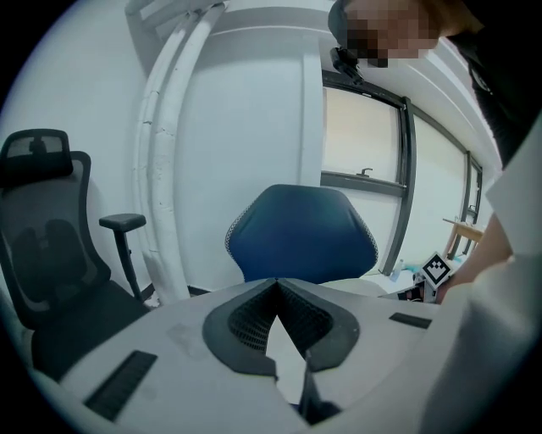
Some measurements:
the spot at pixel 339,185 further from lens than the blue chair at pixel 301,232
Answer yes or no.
Yes
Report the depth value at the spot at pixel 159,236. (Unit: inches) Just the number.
16.8
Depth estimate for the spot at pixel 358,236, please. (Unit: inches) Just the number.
13.0
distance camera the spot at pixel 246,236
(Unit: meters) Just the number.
0.385
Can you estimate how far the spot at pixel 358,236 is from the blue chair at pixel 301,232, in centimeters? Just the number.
16.9
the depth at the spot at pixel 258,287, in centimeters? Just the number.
9.3
